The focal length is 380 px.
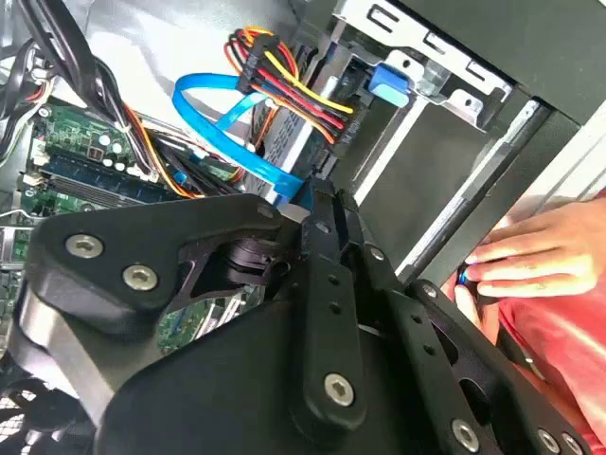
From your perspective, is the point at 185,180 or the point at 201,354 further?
the point at 185,180

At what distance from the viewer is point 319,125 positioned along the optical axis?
162 millimetres

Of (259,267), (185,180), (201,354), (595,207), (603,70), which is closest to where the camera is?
(201,354)

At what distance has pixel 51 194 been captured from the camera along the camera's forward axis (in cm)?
30.7

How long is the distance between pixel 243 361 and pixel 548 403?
0.246ft

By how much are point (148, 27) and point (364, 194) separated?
20.6 centimetres

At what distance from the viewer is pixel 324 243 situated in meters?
0.111

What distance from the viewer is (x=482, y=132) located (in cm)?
18.5

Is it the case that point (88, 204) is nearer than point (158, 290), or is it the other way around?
point (158, 290)

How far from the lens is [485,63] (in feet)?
0.476

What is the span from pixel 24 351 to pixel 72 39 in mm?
143

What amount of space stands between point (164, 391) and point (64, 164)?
281mm

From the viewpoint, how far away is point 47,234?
67mm

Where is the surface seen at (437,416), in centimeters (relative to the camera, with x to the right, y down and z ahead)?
(2.4, 3.4, 6.6)

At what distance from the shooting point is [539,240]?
0.375 meters

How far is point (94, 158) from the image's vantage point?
0.947ft

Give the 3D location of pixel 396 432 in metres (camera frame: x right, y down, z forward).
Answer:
(0.017, 0.038, 0.068)
